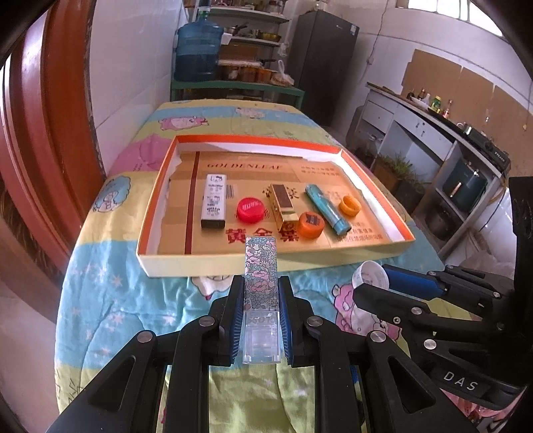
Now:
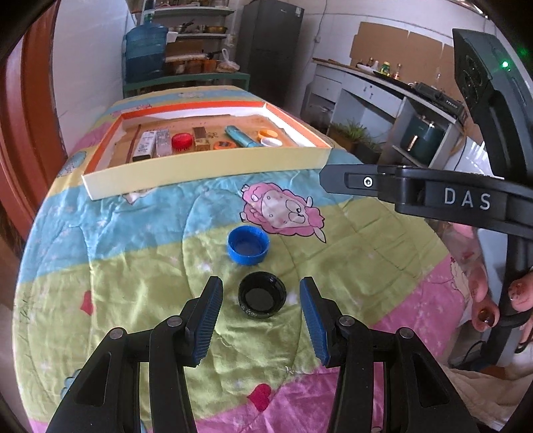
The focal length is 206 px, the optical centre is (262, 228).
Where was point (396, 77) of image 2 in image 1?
[447, 115]
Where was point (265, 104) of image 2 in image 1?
[340, 151]
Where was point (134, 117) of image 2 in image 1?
[191, 142]
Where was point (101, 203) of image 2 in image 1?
[162, 285]
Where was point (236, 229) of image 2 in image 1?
hidden
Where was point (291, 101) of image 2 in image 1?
[340, 122]
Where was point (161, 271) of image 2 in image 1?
[256, 395]
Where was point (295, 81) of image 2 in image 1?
[344, 101]
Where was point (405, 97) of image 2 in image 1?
[456, 141]
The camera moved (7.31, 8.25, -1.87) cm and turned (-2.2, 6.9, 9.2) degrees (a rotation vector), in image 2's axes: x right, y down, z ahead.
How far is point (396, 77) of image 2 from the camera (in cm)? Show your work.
Match in image 1: (447, 115)
Lens distortion: too large to triangulate
Depth ≈ 106.1 cm
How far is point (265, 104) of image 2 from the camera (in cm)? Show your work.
Match in image 1: (340, 151)
Lens distortion: too large to triangulate
Depth ≈ 37.7 cm
